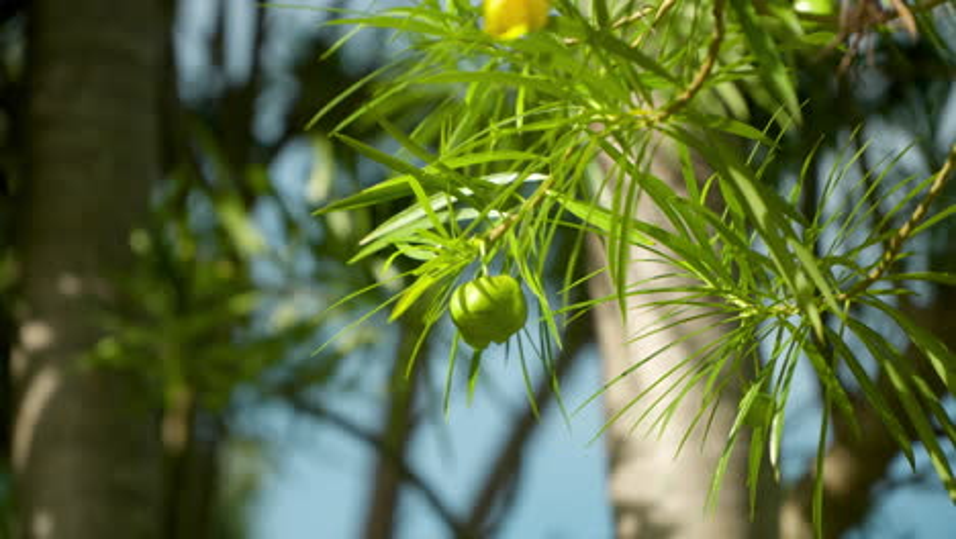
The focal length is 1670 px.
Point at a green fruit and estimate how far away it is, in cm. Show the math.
Location: (489, 309)
Edges: (456, 323), (523, 295)
Size in the image = √((523 − 456)² + (323 − 295)²) = 73 px
True size ≈ 3.5 cm
Distance = focal length × true size / size in the image = 1670 × 3.5 / 73 = 80.1 cm
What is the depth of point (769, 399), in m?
0.85
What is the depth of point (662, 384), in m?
1.03
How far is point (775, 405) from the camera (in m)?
0.84
